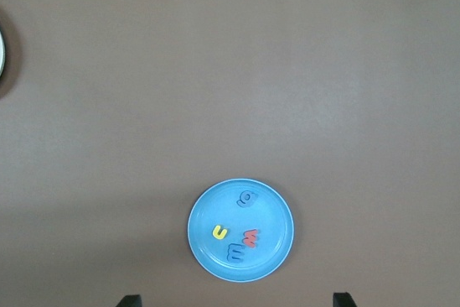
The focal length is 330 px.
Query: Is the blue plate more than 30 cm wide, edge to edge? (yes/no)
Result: No.
